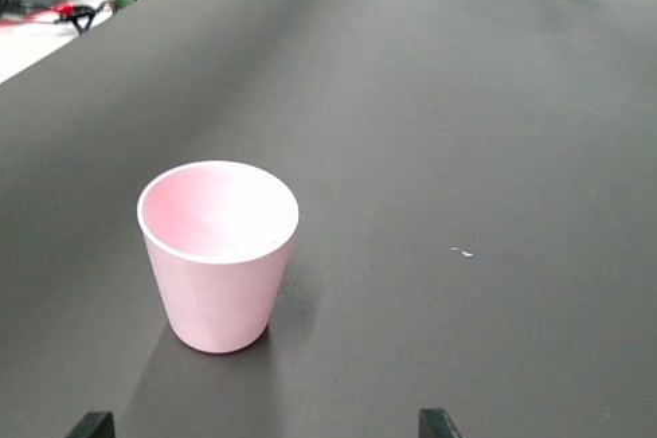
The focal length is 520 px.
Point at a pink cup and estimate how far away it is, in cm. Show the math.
Location: (219, 219)
Edges: (202, 161), (254, 339)
Span in the image = sqrt((254 - 202)^2 + (339 - 161)^2) = 185 px
True span: about 9.9 cm
Depth = focal length * true span / span in the image = 520 * 9.9 / 185 = 27.8 cm
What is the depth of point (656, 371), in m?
0.31
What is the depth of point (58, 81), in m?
0.49
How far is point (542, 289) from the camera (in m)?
0.35
